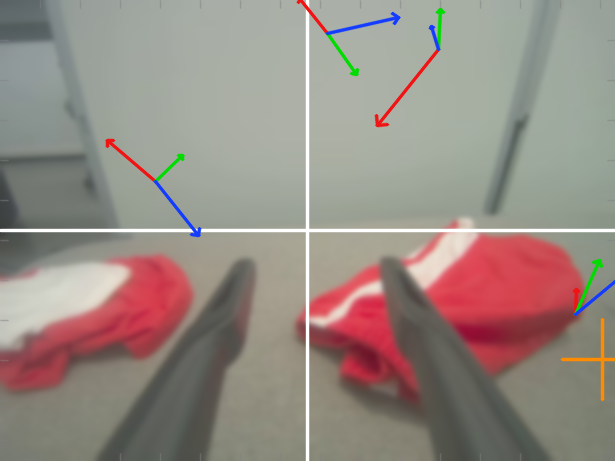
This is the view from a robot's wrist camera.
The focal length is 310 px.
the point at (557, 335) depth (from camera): 0.26 meters
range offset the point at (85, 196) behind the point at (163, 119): 1.13 meters
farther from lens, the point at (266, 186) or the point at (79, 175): The point at (79, 175)
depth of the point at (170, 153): 0.71 meters
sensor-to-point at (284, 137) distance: 0.72 meters
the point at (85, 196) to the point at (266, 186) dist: 1.55 meters
